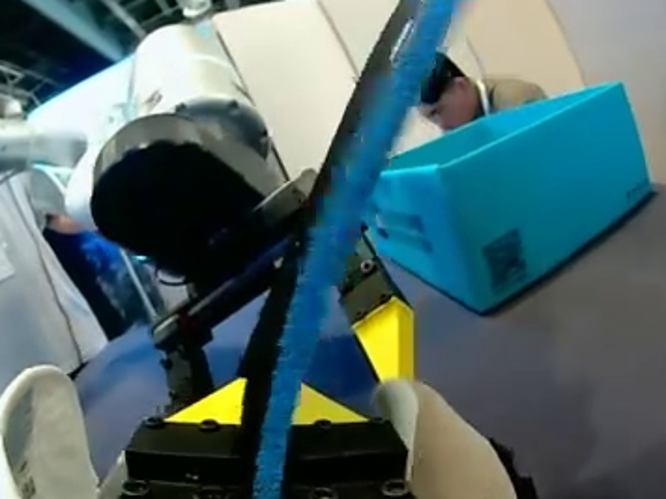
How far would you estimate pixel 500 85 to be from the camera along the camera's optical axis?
110.9 cm

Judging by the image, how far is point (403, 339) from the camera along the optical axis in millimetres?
142

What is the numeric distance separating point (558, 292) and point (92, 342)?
964 millimetres

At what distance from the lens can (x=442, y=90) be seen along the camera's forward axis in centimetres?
111.4

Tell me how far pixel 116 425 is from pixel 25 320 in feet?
1.802

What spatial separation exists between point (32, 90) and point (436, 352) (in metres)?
6.655

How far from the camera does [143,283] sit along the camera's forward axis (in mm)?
2017

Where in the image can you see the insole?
(361, 154)

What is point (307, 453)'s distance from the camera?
0.072 meters

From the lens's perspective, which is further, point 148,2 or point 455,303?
point 148,2

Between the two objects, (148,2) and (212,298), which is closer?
(212,298)

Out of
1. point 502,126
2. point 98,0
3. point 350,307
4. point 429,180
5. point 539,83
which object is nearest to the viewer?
point 350,307

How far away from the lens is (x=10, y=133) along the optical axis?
44.9 centimetres

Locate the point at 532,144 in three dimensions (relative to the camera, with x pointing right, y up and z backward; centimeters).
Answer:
(18.9, 9.4, -32.6)

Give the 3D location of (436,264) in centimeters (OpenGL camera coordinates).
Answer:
(11.2, -1.6, -41.3)

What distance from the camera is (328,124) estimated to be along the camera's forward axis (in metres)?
2.011

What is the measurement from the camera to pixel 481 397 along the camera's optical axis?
0.803ft

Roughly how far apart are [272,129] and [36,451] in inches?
74.61
